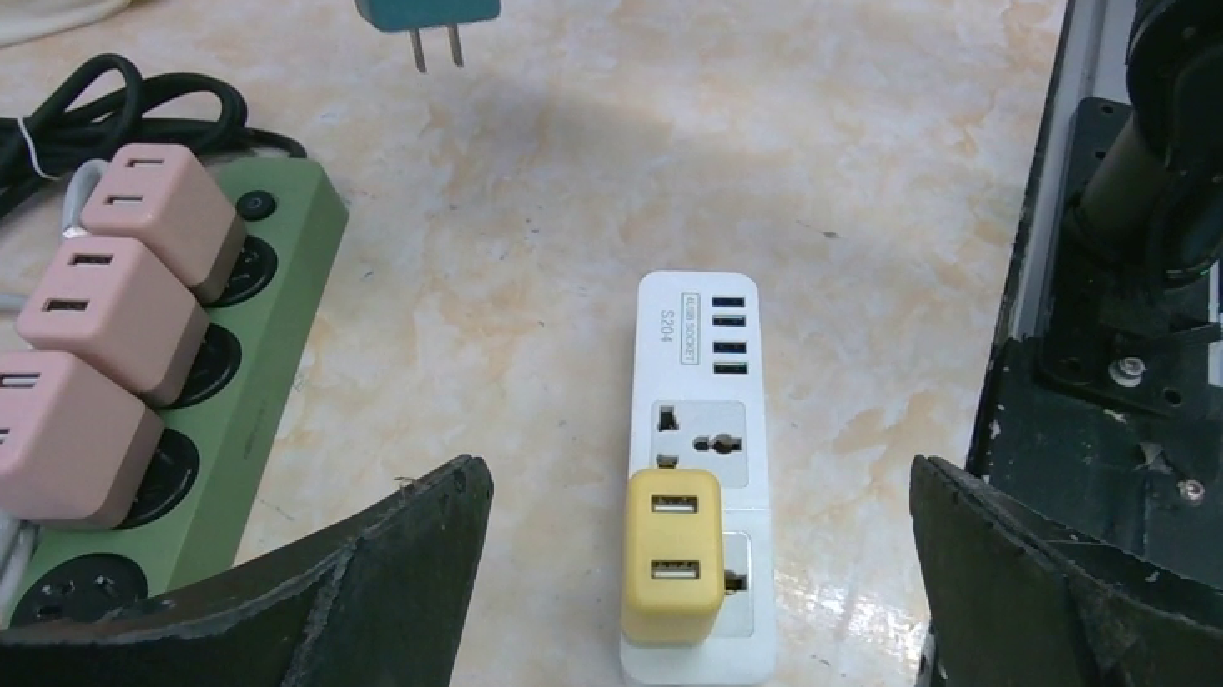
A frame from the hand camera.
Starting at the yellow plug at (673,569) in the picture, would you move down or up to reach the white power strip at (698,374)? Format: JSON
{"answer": "up"}
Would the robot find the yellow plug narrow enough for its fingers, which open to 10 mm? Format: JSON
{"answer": false}
